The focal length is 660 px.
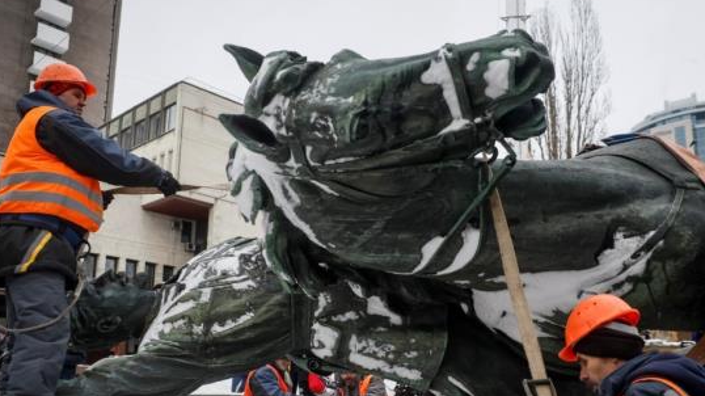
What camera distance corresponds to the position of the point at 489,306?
2.45m

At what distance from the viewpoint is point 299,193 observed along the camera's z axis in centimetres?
202

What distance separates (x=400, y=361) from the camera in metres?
2.60

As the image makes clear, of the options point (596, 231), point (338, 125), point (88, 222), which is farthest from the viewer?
point (88, 222)

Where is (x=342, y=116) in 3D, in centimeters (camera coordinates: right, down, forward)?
(-3, -22, 176)

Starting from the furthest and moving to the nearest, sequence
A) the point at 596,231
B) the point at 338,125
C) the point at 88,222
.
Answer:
the point at 88,222 > the point at 596,231 > the point at 338,125

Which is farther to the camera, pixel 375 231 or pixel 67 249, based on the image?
pixel 67 249

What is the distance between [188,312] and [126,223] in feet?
71.8

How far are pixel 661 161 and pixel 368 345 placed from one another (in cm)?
133

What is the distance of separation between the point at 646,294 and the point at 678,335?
3649 mm

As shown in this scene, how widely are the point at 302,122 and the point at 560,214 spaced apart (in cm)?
93

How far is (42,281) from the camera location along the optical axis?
2408 millimetres

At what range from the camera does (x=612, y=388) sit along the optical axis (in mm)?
1657

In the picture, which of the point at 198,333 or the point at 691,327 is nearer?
the point at 691,327

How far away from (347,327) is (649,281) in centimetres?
115

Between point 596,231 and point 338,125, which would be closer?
point 338,125

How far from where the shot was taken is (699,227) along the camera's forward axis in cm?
225

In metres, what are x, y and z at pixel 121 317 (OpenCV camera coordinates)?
(-1.12, 0.58, 3.23)

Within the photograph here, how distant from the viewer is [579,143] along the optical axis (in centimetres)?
1291

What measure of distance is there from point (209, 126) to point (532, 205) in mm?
23297

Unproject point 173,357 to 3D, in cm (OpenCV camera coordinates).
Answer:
(-76, 68, 285)

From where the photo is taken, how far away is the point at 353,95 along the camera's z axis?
1.76m

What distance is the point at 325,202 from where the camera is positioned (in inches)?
78.9
